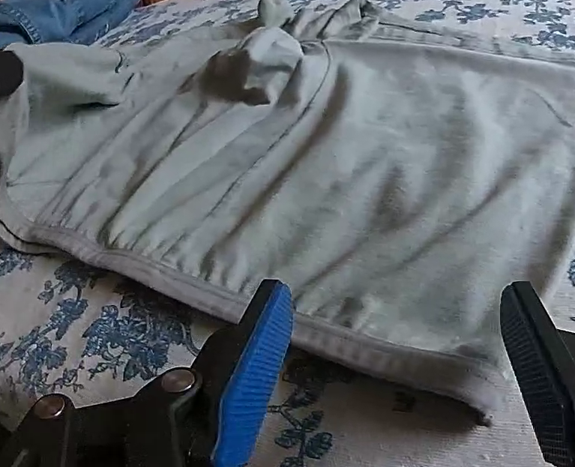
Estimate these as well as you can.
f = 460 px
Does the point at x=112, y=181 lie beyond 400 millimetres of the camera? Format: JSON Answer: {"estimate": false}
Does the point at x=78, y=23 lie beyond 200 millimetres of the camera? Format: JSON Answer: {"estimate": true}
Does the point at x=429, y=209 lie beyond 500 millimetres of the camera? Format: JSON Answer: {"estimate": false}
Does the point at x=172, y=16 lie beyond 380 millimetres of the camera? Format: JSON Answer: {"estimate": true}
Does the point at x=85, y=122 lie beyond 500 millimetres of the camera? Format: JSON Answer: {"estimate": false}
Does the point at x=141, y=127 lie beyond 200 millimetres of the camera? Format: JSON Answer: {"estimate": true}
